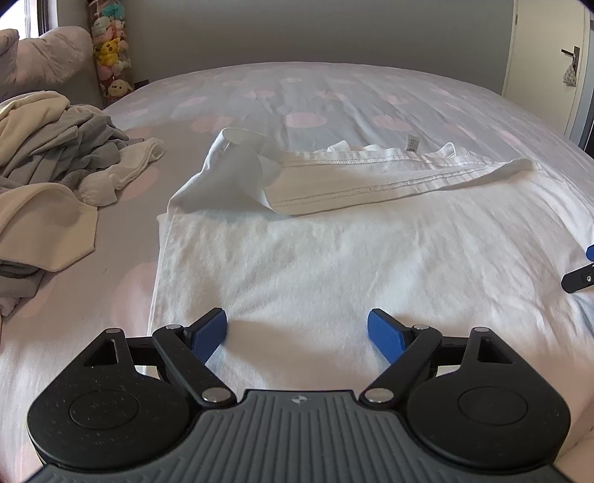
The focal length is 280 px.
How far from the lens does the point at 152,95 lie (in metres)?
0.657

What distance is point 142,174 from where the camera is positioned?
0.294 m

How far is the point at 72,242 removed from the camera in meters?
0.202

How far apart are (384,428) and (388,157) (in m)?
0.287

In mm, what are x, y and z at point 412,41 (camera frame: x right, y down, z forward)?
(838, -1512, 1484)

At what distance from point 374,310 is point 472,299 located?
3.43 inches

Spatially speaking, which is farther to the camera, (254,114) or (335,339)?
(254,114)

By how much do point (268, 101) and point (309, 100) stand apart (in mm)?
78

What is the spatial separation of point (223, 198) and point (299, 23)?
6.272ft

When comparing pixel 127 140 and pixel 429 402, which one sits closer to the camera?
pixel 429 402

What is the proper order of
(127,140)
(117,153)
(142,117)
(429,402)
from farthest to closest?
(142,117), (127,140), (117,153), (429,402)

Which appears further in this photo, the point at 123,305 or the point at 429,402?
the point at 123,305

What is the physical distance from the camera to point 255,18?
1375 millimetres

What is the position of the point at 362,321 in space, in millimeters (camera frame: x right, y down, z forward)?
(39, 44, 159)

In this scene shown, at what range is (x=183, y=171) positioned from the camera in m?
0.293

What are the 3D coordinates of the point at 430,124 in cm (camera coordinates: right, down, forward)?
(23.7, -22.2, 42.4)

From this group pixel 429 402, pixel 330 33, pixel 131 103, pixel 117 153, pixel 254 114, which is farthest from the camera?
pixel 330 33

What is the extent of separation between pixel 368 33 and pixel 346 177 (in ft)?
6.327

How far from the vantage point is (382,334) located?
0.405 ft

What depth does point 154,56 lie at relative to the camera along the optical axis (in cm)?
145.7

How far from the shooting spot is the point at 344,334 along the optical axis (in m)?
0.153

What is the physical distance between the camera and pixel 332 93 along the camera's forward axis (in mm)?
538

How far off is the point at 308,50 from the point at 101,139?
1799mm
